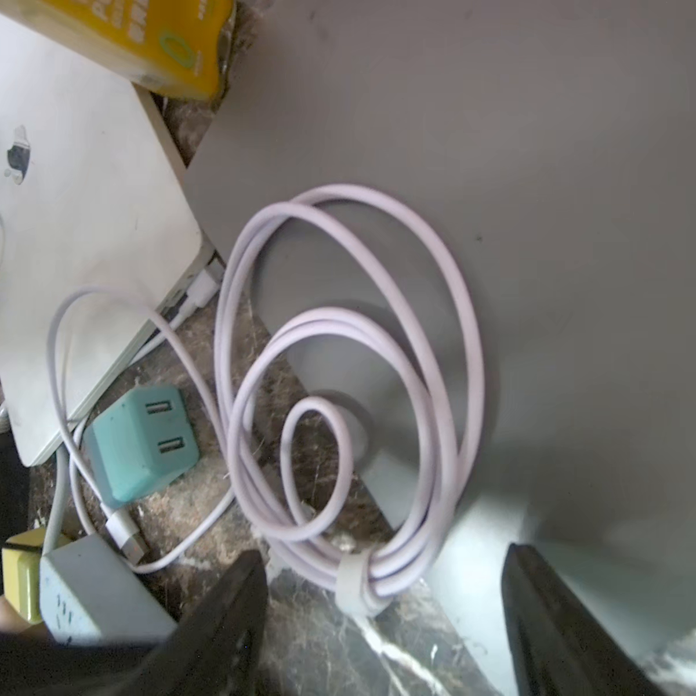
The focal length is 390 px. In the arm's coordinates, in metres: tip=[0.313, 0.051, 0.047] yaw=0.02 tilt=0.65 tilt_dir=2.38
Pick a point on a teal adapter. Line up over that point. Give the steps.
Teal adapter: at (139, 441)
Going straight down, the gripper lands at: (415, 539)
Gap right in the image ≈ -0.135 m
Gap up in the image ≈ 0.009 m
Image right, in the arm's axes = (cos(yaw), sin(yaw)) = (cos(0.02), sin(0.02)) = (1.000, 0.020)
Image up, in the arm's axes = (-sin(yaw), cos(yaw)) = (-0.020, 1.000)
Move = gap right * image right + gap up * image up = -0.135 * (1.000, 0.020) + 0.009 * (-0.020, 1.000) = (-0.135, 0.006) m
Target = tip + move = (0.313, 0.051) + (-0.135, 0.006) = (0.178, 0.057) m
Distance to move = sqrt((-0.135)^2 + 0.006^2) = 0.135 m
Already lined up (within 0.02 m)? 0.135 >= 0.02, so no
